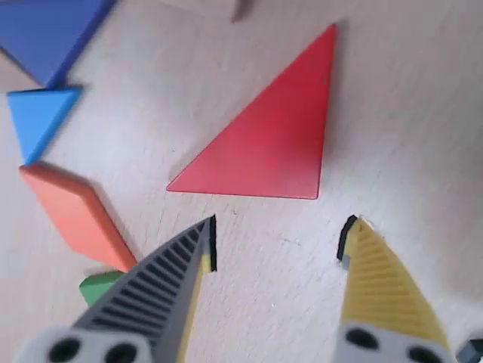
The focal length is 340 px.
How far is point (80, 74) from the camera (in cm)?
15.4
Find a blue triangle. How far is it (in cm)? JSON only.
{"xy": [39, 111], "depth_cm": 15.8}
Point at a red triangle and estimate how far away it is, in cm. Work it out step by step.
Position in the image: (267, 154)
Edges: (249, 105), (319, 177)
Span in the image = √((319 − 249)² + (177 − 105)²) = 100 px
Actual span ≈ 4.2 cm
Depth = focal length × actual span ÷ span in the image = 340 × 4.2 ÷ 100 = 14.3 cm
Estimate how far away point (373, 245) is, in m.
0.113
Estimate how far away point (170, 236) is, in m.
0.177
